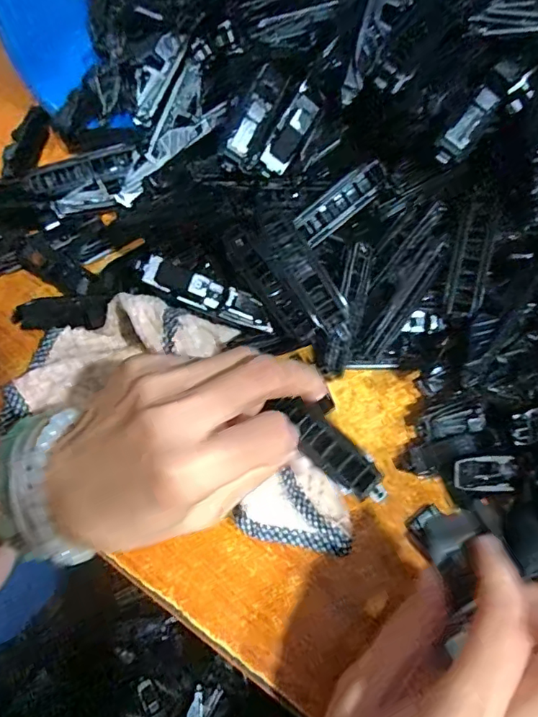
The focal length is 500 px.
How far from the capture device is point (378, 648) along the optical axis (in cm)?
18.2

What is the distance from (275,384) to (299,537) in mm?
108

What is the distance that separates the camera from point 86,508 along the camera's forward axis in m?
0.193

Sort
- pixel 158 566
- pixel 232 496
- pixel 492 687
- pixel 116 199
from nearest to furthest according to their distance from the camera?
pixel 492 687, pixel 232 496, pixel 158 566, pixel 116 199

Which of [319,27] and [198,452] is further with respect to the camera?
[319,27]

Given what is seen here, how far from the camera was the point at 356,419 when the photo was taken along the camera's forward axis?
11.43 inches

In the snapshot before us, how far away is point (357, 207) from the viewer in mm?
283

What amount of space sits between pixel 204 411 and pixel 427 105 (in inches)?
7.99

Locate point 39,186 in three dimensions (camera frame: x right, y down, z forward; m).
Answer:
(-0.156, -0.117, 0.349)

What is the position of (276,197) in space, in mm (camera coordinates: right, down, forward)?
(5, -94, 295)

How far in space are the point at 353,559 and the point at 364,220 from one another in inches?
7.35

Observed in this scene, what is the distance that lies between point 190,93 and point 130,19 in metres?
0.074

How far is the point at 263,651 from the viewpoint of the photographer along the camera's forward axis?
0.766 ft

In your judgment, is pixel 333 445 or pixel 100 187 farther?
pixel 100 187

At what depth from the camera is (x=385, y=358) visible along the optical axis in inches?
11.83

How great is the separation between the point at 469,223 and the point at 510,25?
0.088 m

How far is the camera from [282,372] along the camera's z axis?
7.58 inches

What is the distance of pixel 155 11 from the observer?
352mm

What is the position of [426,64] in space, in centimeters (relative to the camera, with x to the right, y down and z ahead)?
(7.9, -14.7, 25.2)

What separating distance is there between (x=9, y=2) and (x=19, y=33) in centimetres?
2.4

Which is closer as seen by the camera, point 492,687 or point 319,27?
point 492,687

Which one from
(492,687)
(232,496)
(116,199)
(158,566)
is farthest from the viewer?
(116,199)

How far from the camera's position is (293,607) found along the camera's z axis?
0.243 m
